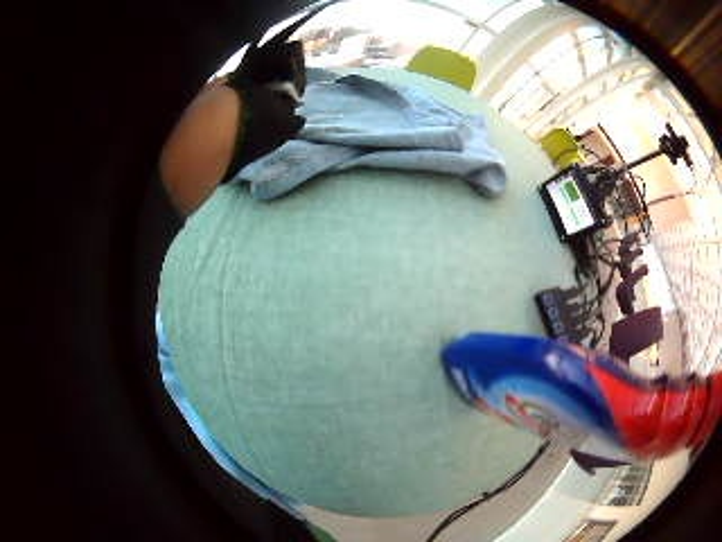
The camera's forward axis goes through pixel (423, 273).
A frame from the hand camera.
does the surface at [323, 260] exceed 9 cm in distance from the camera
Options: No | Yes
Yes
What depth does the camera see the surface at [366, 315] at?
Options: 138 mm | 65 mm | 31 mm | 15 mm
138 mm
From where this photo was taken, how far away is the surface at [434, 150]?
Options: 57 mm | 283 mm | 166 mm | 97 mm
166 mm
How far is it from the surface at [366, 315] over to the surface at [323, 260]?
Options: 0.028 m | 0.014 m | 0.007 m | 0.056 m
0.056 m
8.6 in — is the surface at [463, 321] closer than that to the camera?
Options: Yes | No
Yes
